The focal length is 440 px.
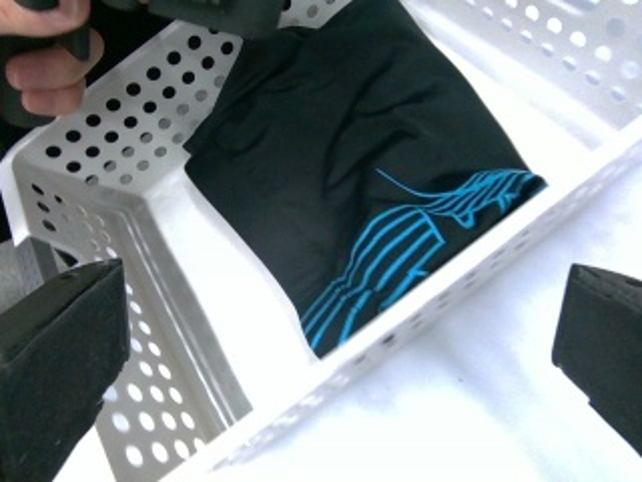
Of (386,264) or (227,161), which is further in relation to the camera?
(227,161)

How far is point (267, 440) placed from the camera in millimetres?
215

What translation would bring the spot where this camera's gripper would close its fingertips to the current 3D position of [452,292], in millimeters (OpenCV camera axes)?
(51, 12, 69)

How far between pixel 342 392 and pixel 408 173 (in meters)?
0.115

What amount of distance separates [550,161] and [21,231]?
275 millimetres

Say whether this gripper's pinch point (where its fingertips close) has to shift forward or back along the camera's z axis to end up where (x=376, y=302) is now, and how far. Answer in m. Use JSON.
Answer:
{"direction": "forward", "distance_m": 0.055}

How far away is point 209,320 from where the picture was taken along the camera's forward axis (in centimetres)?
25.5

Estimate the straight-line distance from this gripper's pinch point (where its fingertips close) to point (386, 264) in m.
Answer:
0.067

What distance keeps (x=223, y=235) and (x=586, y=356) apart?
22.2cm

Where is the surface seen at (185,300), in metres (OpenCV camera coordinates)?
(-0.084, 0.037, 0.264)

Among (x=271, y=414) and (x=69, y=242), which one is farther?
(x=69, y=242)

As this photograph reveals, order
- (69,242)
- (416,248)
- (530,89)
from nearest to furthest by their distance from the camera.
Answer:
(416,248)
(69,242)
(530,89)

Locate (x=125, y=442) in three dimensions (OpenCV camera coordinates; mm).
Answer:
(-78, 80, 167)

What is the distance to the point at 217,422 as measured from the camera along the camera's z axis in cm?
22.9

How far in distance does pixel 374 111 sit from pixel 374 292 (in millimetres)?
120

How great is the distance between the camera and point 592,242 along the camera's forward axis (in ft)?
0.721

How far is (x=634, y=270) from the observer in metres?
0.210

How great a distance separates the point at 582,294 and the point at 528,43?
0.208 m

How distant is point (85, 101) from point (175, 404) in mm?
173

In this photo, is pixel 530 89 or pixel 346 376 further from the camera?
pixel 530 89

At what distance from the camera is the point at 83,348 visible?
0.233 feet

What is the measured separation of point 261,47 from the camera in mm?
262

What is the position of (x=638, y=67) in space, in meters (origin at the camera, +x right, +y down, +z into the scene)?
(0.140, -0.077, 0.200)

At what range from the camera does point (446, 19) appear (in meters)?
0.287

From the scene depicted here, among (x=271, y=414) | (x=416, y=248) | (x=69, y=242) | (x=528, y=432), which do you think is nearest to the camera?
(x=271, y=414)

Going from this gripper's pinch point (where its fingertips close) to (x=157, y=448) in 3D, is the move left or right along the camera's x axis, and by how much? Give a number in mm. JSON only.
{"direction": "left", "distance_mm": 72}

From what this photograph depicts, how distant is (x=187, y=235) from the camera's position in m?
0.282
